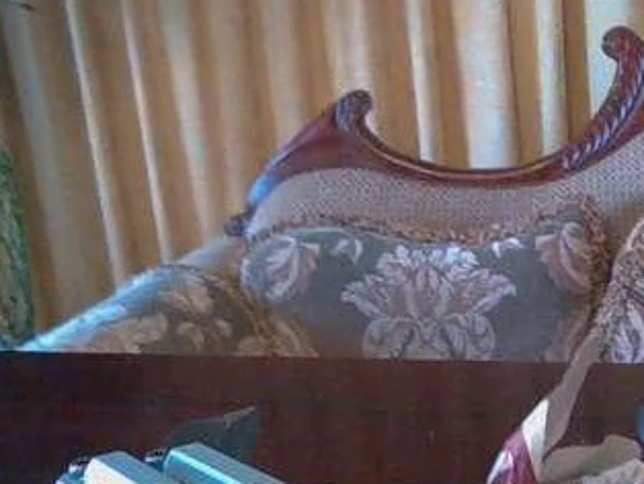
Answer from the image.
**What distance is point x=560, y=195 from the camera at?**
Roughly 152.7 cm.

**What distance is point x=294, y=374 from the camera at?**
Roughly 53.0 cm.

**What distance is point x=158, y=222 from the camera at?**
Roughly 255.7 cm.

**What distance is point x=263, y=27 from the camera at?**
Roughly 230.6 cm.

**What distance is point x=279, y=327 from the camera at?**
Roughly 156.1 cm.

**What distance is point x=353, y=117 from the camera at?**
Roughly 174.7 cm.

